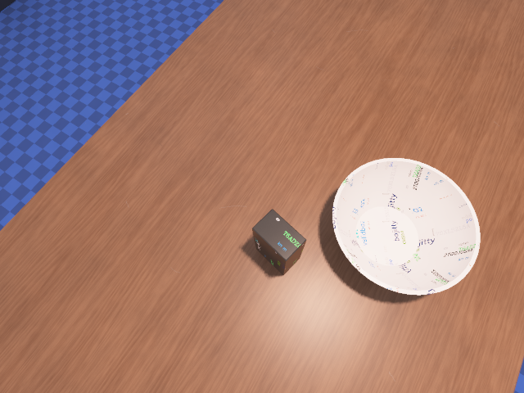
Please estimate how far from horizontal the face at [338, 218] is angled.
62 deg

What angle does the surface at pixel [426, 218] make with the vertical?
36 deg

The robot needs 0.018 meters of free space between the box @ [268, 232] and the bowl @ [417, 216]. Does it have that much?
yes

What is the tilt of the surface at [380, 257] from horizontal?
0 deg

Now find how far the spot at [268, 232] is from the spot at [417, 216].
0.185 meters

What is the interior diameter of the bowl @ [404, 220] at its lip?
0.132 meters

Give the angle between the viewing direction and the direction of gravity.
23 deg

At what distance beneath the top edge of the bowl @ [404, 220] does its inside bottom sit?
0.052 meters

